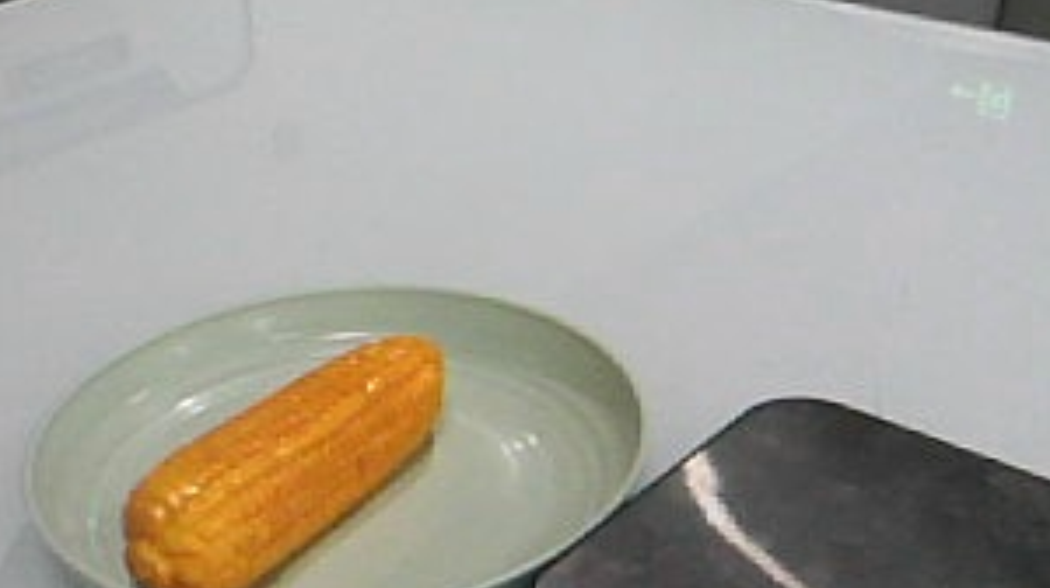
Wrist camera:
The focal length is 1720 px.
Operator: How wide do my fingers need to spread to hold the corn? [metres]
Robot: roughly 0.044 metres
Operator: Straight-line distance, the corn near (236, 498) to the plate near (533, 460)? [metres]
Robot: Best guess: 0.114 metres.
